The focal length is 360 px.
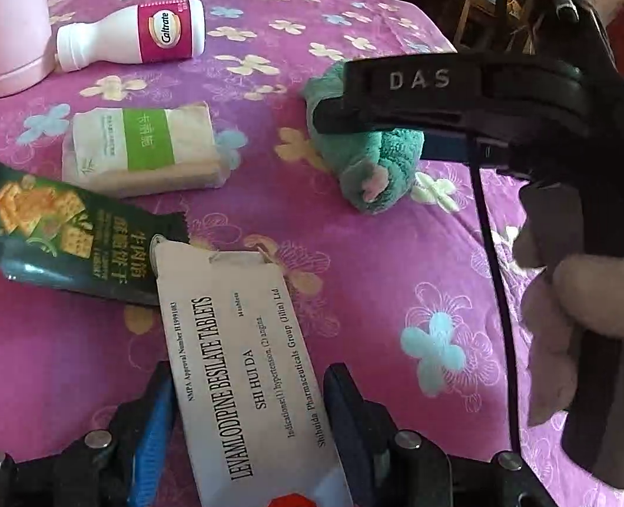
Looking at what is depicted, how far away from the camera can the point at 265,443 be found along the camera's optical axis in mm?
94

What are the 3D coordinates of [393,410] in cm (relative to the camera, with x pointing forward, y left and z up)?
(13.7, -3.6, -6.3)

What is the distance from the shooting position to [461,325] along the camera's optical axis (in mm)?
172

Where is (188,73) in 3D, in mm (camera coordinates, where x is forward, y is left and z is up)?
(231, 85, 135)

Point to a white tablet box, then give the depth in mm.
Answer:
(249, 405), 100 mm

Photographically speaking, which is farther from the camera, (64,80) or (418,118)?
(64,80)

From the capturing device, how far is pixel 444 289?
0.182 m

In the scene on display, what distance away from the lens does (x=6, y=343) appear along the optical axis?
10.1cm

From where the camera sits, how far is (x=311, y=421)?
0.101 metres

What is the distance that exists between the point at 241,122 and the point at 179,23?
3.64 inches

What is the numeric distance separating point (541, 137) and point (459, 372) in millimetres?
112

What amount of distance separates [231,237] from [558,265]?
0.450ft

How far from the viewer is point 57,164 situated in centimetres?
15.6

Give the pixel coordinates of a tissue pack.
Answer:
[143,146]

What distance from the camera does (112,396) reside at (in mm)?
108

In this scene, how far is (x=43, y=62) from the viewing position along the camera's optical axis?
0.183m

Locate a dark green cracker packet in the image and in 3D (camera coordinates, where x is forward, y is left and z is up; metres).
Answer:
(61,234), at (0.100, 0.083, 0.008)

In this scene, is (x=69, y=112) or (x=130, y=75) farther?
(x=130, y=75)

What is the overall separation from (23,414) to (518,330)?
24.5cm

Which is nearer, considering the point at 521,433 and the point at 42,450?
the point at 42,450
